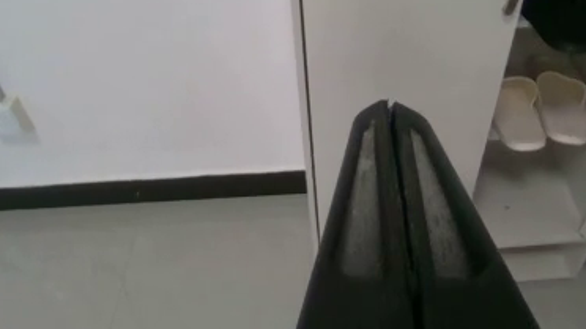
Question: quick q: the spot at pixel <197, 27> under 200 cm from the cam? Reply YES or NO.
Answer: YES

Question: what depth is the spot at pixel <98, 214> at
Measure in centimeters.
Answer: Approximately 123.6 cm.

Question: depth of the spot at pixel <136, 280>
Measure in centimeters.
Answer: I'd say 112.5 cm.

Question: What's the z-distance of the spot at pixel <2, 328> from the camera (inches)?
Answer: I'd say 43.1 in.

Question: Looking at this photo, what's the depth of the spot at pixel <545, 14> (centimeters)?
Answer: It's about 63.9 cm away.

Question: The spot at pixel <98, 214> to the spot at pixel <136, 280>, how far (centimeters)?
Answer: Just about 20.5 cm.

